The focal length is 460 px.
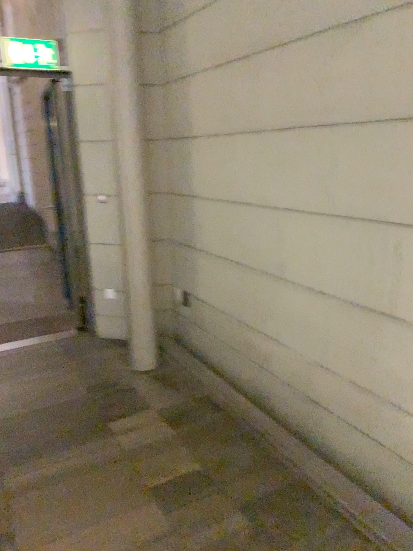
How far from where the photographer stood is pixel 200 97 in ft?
9.79

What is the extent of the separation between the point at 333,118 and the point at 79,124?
2.22m

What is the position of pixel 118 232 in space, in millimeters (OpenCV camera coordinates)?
(-627, -265, 3283)

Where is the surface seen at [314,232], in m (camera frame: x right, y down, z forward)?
(0.54, -0.18, 2.26)

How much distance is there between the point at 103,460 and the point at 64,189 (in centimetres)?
233

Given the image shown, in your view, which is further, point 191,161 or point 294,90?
point 191,161

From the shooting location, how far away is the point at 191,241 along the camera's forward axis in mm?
3385

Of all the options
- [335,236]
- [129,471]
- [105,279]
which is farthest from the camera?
[105,279]

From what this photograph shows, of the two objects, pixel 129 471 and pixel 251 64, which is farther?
pixel 251 64

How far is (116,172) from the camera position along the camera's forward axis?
320 cm

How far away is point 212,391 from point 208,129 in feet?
5.53

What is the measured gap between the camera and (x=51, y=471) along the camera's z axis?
230cm

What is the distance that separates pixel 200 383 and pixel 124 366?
645mm

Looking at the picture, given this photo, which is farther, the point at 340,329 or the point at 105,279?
the point at 105,279

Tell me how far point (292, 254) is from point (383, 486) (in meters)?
1.18

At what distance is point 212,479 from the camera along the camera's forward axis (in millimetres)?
2209

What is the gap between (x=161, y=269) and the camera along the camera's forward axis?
3.89 m

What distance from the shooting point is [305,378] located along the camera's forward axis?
2.49 m

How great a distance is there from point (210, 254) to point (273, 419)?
1157mm

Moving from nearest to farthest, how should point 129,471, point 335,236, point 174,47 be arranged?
point 335,236, point 129,471, point 174,47

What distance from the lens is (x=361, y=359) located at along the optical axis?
6.92 ft

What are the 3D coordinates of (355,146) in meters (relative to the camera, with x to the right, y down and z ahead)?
(0.64, -0.53, 1.96)

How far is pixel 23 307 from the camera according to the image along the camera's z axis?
433 cm
